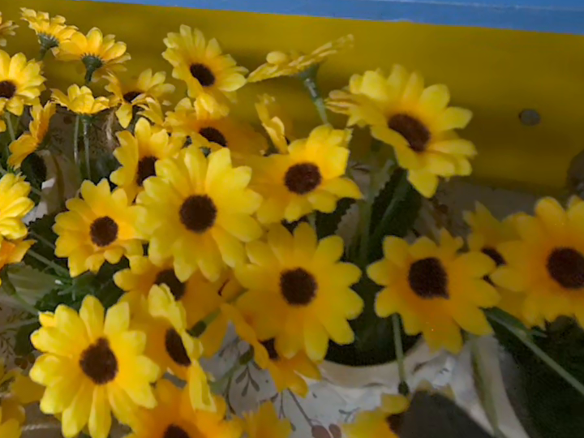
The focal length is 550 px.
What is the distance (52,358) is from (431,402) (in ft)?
0.367

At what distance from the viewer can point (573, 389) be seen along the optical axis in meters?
0.219

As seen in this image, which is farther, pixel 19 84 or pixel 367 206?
pixel 19 84

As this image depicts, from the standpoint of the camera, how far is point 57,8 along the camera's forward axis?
26.4 cm

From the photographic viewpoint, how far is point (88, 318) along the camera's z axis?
16.4cm

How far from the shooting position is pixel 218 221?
0.174 m

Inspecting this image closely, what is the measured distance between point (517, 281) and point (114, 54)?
19.1cm

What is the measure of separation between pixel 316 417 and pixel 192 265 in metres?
0.165

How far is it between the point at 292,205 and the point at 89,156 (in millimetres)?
131

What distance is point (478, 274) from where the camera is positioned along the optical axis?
7.59 inches

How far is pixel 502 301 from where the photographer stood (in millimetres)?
193

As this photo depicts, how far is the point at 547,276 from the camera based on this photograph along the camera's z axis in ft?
0.628

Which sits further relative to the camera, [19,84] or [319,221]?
[19,84]

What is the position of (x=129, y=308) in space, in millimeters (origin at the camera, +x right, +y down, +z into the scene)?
(-50, 25, 165)

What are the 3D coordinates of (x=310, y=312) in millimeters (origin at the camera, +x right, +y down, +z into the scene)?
(3, 27, 189)

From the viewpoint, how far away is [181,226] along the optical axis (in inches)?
6.78

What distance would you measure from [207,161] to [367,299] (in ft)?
0.215

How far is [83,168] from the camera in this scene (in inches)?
10.30

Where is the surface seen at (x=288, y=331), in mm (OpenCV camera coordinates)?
(-4, 32, 189)

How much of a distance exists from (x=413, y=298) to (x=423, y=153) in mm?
44
